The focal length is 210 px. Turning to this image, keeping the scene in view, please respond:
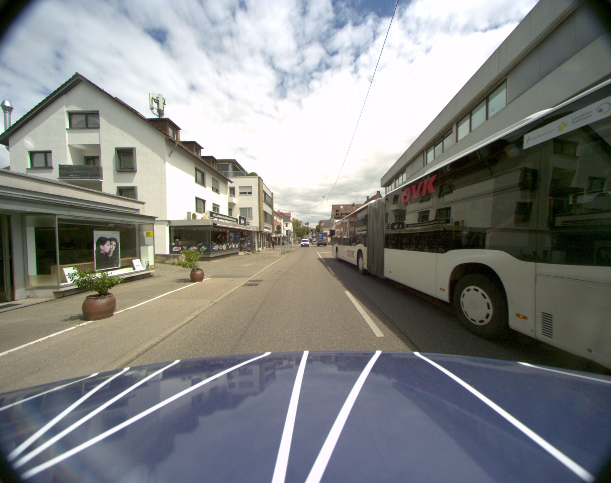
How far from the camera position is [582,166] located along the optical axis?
6.58 ft

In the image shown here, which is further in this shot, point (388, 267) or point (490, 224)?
point (388, 267)

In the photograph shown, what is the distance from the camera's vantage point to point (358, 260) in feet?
31.0

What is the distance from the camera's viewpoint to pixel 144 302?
589 centimetres

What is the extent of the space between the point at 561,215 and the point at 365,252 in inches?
247

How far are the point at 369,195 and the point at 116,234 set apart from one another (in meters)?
62.1

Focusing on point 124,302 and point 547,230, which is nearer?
point 547,230

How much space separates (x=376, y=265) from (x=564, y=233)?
510cm

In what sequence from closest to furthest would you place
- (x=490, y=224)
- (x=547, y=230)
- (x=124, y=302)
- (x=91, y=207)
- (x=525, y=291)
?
(x=547, y=230) < (x=525, y=291) < (x=490, y=224) < (x=124, y=302) < (x=91, y=207)

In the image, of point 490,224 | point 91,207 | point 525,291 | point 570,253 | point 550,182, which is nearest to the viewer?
point 570,253

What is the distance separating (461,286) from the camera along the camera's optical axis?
3.43 meters

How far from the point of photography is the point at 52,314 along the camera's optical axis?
495cm

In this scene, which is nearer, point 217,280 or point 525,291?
point 525,291

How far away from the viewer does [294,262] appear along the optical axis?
1597 centimetres

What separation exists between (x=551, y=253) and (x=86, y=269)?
1060 cm

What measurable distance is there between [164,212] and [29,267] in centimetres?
1026

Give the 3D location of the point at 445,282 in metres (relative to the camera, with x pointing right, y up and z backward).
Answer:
(2.45, -0.68, -3.79)

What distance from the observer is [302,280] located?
8.93 meters

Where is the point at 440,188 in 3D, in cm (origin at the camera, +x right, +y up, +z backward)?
(252, 104, -402)

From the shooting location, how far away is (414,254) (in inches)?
187

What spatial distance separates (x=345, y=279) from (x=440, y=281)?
16.7ft

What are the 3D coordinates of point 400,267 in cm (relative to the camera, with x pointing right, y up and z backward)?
(240, -60, -551)

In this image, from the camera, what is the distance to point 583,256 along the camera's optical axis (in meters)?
2.07
